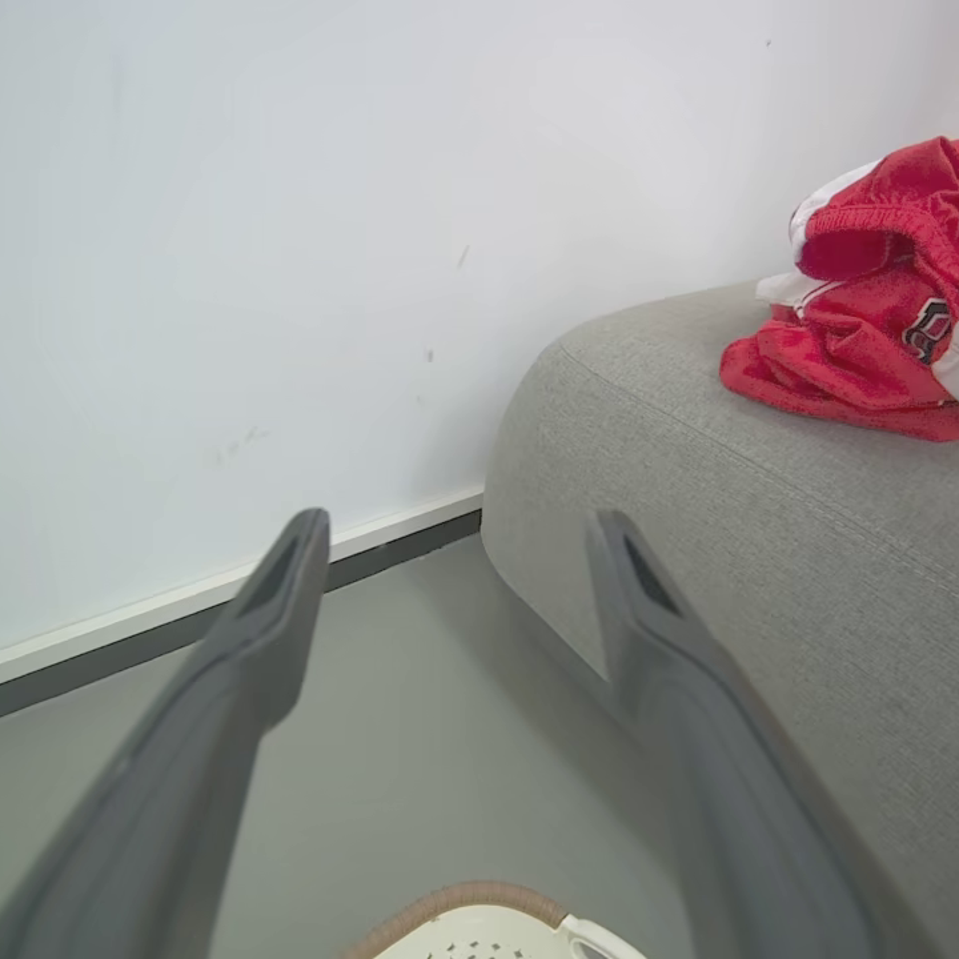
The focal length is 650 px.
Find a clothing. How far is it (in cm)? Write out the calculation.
Position in the image: (917, 295)
Edges: (879, 161), (906, 435)
Apparent size = sqrt((906 - 879)^2 + (435 - 161)^2) = 275 px
Actual size: about 16.1 cm
Distance from the camera = focal length * actual size / apparent size = 650 * 16.1 / 275 = 38.1 cm
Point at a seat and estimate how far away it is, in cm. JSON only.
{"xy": [933, 601], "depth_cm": 33.3}
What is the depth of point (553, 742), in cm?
59.2
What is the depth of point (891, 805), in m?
0.350
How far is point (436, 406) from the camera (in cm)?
66.7
